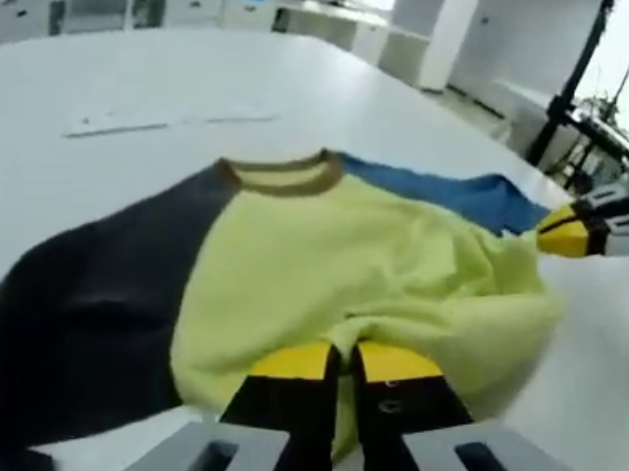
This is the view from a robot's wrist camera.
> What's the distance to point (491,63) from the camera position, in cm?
382 cm from the camera.
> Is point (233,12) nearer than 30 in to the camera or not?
no
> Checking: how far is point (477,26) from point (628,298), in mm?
Looks like 4999 mm.
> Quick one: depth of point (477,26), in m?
3.78 m from the camera.
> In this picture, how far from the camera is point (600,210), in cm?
I'd say 23 cm.
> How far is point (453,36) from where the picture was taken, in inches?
About 138 in from the camera.
